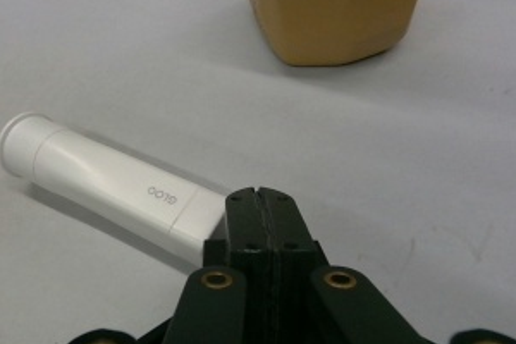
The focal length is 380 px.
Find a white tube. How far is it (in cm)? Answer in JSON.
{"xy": [155, 203], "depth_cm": 11.8}
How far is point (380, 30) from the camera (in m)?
0.15
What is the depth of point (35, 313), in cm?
12.0
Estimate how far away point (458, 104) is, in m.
0.14
